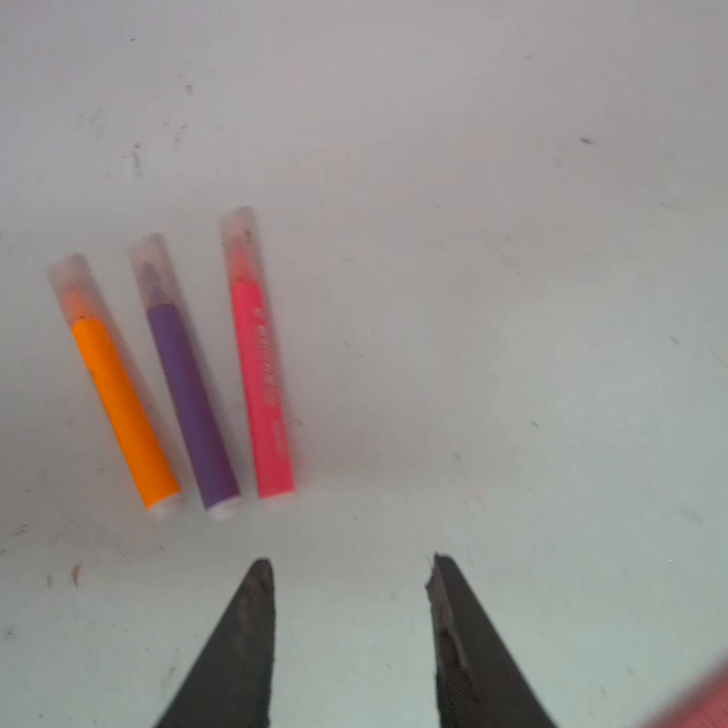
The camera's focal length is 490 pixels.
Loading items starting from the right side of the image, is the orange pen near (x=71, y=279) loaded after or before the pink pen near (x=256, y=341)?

after

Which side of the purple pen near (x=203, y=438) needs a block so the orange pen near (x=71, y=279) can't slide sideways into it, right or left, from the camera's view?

left

